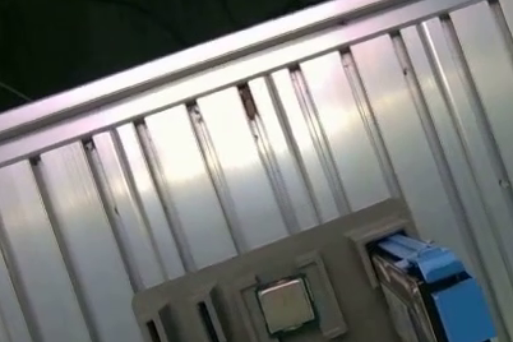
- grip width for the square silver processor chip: 3.3 cm.
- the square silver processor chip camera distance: 34.7 cm.
